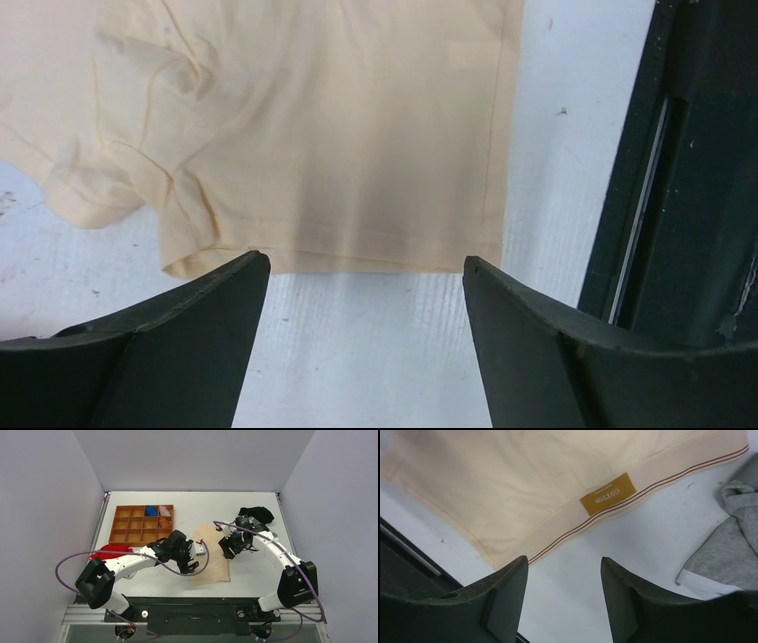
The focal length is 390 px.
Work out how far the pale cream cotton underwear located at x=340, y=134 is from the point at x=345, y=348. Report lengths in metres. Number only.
0.128
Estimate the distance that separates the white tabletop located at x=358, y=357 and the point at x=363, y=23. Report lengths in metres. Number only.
0.197
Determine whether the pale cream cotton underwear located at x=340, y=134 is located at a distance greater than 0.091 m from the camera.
Yes
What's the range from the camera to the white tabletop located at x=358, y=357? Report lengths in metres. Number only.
0.236
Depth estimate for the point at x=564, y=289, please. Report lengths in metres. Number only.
0.235
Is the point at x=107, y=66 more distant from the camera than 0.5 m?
No
